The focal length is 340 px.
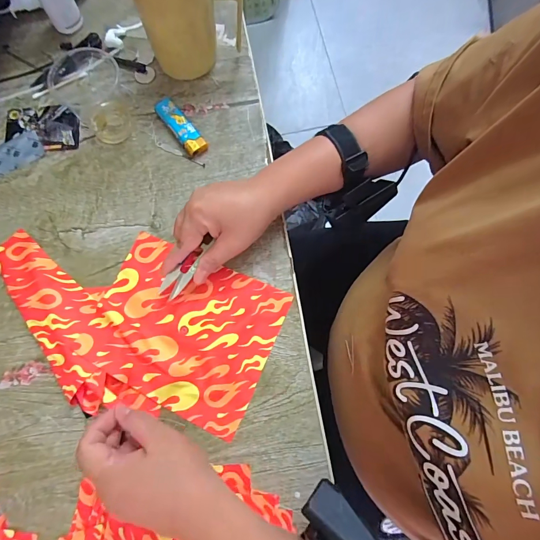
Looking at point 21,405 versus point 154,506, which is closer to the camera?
point 154,506

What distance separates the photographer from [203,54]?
0.387 m

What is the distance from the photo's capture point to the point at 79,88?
1.302 feet

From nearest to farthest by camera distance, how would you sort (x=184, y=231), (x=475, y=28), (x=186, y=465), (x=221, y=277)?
(x=186, y=465) < (x=184, y=231) < (x=221, y=277) < (x=475, y=28)

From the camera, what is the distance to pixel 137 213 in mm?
363

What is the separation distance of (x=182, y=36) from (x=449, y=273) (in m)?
0.348

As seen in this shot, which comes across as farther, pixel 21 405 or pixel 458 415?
pixel 21 405

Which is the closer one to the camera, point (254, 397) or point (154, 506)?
point (154, 506)

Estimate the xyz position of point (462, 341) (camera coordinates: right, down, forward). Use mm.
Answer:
(117, 44, 216)

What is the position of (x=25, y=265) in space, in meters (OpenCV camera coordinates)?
(-0.258, -0.005, 0.334)

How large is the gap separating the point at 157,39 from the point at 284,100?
36.90 inches

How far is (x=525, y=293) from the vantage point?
18.9 centimetres

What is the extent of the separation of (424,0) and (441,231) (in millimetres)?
1669

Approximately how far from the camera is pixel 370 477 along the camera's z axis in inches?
12.98

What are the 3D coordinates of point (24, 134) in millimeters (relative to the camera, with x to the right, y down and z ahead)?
(-289, -159, 377)

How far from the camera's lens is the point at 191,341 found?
0.331 m

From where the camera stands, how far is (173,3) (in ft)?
1.036

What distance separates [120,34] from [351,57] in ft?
3.852

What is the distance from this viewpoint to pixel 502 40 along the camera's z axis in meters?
0.255

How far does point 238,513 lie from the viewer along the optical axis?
0.237 meters

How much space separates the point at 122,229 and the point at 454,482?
35.3cm

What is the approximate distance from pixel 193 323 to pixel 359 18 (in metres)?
1.527

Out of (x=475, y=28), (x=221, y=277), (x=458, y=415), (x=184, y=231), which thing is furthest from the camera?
(x=475, y=28)
